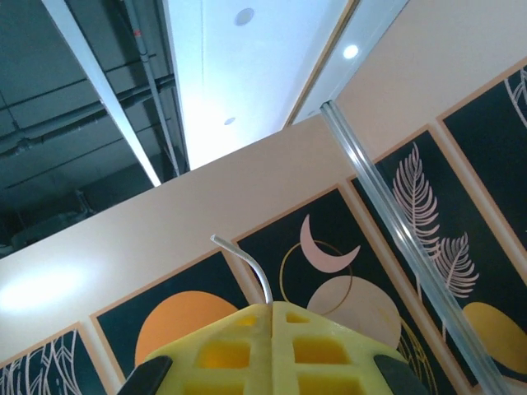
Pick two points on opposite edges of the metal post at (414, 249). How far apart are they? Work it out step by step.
Real span ≈ 5.2 cm
Opposite edges: (404, 256), (422, 245)
Apparent span = sqrt((422 - 404)^2 + (256 - 245)^2) = 21 px
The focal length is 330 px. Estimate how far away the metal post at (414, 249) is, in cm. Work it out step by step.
Depth = focal length * real span / apparent span = 330 * 5.2 / 21 = 81.7 cm
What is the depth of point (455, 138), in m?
0.609
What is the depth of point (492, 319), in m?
0.738
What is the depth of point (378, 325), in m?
0.815
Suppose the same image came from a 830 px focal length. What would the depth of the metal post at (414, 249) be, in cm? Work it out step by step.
Depth = focal length * real span / apparent span = 830 * 5.2 / 21 = 205.5 cm
